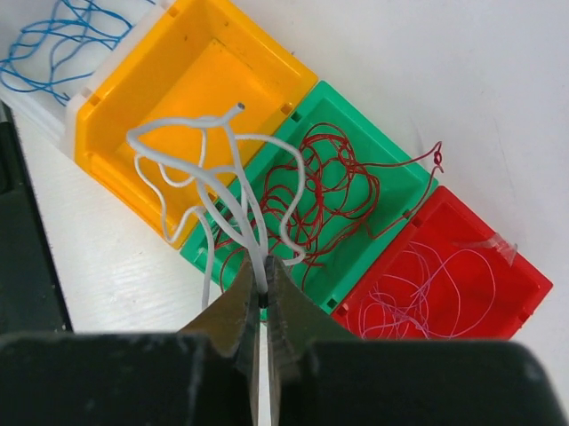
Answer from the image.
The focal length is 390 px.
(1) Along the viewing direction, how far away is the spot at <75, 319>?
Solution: roughly 35.6 centimetres
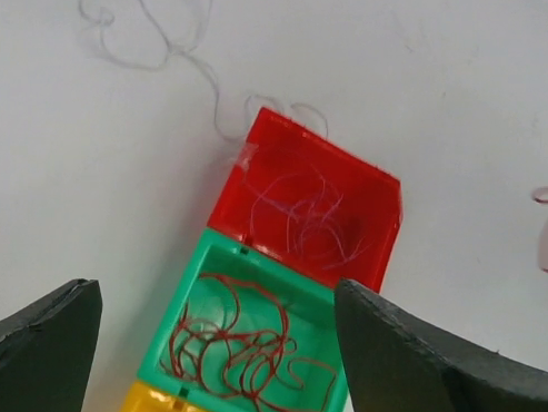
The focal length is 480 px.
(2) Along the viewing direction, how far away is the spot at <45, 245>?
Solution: roughly 38.6 centimetres
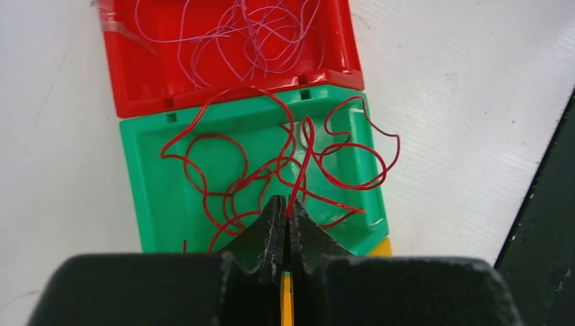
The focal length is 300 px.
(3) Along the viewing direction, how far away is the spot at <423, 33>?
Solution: roughly 27.8 centimetres
